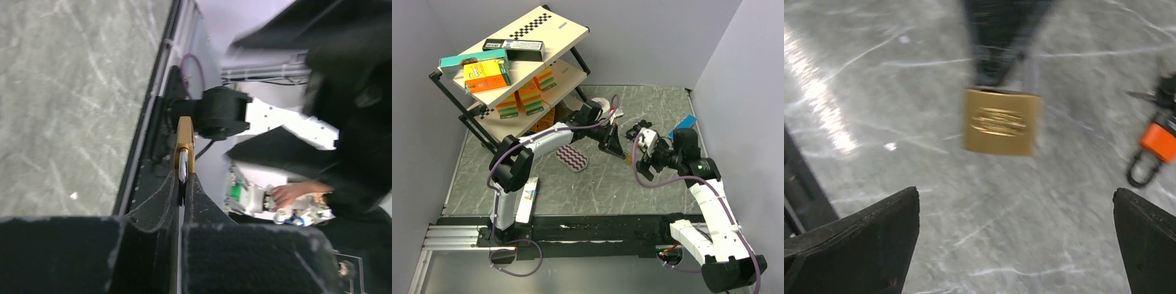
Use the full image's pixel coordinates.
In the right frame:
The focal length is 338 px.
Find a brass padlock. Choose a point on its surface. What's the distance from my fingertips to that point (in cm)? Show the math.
Where the fingertips would meet: at (1016, 197), depth ~ 14.9 cm
Brass padlock: at (1001, 122), depth ~ 16.3 cm
Ahead = object depth - fingertip depth = 16.3 - 14.9 = 1.4 cm
Right of the fingertips ~ -0.7 cm
Down from the fingertips ~ -3.4 cm
Straight-line distance = sqrt(ahead**2 + right**2 + down**2) = sqrt(1.4**2 + (-0.7)**2 + (-3.4)**2) = 3.7 cm
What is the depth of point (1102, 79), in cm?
37.3
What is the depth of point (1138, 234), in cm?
11.7
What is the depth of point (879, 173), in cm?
32.4
